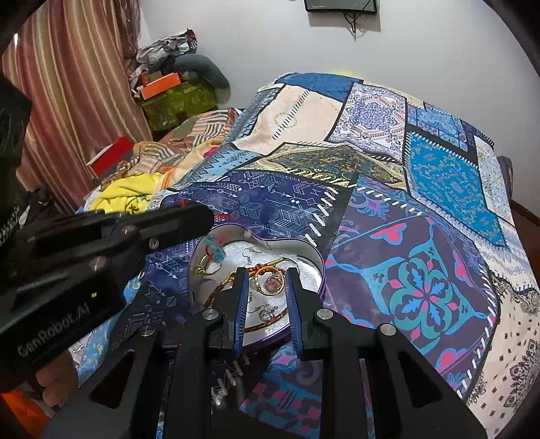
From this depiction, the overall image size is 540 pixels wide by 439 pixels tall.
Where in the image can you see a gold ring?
(270,280)

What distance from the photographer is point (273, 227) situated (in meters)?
0.188

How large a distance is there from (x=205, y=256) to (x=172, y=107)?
56.50 inches

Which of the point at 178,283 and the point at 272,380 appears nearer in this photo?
the point at 272,380

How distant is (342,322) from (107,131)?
1885mm

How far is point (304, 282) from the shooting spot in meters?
0.134

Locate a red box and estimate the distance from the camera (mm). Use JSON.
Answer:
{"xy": [111, 155], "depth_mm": 861}

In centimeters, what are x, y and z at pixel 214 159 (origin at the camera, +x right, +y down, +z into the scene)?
(-8.2, -10.7, 33.1)

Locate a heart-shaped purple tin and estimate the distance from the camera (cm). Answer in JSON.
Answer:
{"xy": [304, 252], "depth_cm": 14.4}

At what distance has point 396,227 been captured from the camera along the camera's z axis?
16.0 centimetres

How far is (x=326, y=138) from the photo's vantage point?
1.279 feet

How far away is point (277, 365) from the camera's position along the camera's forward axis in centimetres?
12.3

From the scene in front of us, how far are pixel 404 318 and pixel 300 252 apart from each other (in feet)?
0.316

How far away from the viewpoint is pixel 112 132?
1.247m

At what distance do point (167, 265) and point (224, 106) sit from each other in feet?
5.637

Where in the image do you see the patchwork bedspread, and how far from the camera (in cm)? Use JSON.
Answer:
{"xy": [422, 203], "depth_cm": 20.7}

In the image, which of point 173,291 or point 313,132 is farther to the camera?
point 313,132

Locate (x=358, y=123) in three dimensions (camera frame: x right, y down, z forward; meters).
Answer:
(0.226, -0.238, 0.418)

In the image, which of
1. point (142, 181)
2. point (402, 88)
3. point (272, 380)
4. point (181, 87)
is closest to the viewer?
point (272, 380)

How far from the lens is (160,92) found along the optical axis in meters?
1.083

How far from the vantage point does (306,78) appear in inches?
19.52
